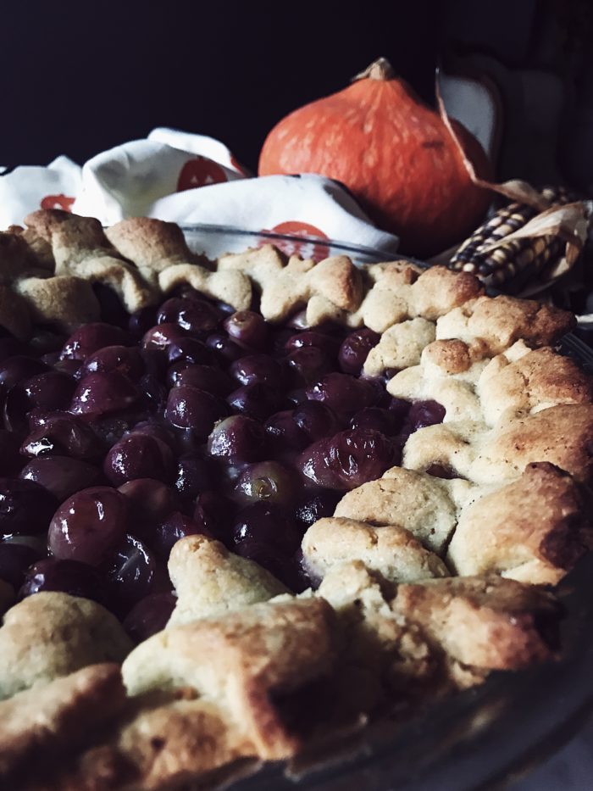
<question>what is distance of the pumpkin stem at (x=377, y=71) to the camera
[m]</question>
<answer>0.782 meters</answer>
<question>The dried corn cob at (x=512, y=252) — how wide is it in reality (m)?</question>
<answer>0.041 meters</answer>
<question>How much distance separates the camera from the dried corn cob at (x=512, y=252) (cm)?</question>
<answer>64.5 centimeters</answer>
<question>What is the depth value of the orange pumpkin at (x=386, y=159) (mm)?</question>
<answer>745 millimeters</answer>
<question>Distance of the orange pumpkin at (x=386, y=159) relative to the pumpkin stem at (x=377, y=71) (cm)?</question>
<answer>7.7 centimeters</answer>
